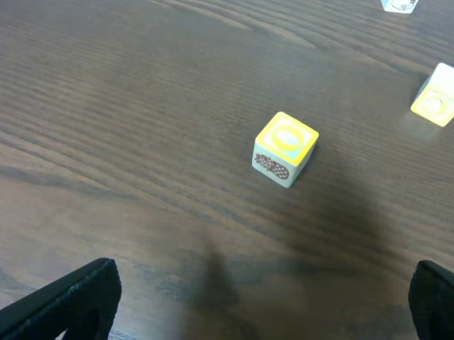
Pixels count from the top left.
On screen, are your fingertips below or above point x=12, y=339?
above
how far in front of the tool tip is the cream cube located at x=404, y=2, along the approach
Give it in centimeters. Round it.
about 28 centimetres
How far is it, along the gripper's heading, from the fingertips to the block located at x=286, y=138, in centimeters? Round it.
about 11 centimetres
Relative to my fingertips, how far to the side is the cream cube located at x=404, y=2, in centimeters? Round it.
14 centimetres to the right
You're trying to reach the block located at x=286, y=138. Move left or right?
right
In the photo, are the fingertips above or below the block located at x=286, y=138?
below
